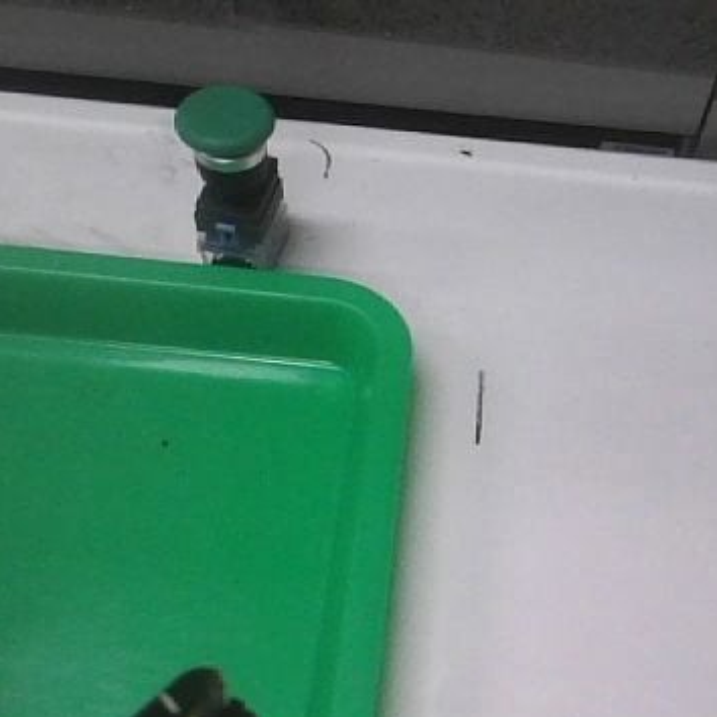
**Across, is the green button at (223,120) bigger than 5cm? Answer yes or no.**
No.

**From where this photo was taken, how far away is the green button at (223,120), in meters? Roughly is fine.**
0.38m.

